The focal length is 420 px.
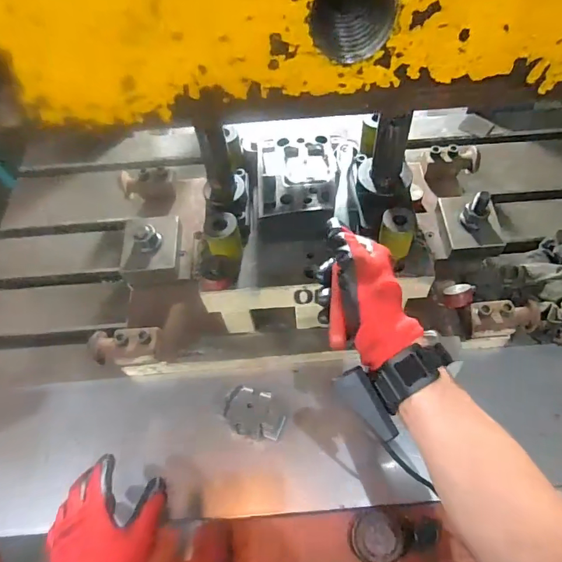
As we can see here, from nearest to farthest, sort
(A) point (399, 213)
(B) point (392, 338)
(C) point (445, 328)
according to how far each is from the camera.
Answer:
(B) point (392, 338), (A) point (399, 213), (C) point (445, 328)

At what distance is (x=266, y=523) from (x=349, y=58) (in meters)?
0.498

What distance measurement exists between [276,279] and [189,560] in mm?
336

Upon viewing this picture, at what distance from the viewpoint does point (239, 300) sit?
535 mm

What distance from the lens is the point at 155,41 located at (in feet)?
0.569

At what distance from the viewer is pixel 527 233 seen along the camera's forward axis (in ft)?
2.281

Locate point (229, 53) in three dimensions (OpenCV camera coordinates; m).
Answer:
(-0.019, -0.085, 0.177)

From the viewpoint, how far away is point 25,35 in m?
0.172

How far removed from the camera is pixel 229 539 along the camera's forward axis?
0.479 metres

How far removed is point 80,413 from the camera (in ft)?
1.890

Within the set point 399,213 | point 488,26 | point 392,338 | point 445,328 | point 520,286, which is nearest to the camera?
point 488,26

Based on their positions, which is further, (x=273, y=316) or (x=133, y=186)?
(x=133, y=186)

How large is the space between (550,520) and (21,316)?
28.45 inches

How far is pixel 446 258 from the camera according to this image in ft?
2.061

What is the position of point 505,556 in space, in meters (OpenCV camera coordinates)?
(0.156, 0.192, 0.263)

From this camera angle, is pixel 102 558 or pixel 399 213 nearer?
pixel 102 558

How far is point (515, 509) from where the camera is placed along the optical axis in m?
0.273

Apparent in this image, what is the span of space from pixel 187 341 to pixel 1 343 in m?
0.285

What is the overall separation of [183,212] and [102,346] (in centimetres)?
28.1

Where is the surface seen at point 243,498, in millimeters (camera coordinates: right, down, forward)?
(-47, 275, 501)

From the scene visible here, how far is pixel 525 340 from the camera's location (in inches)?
23.60

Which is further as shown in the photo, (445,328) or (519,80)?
(445,328)

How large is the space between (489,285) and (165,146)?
0.661m
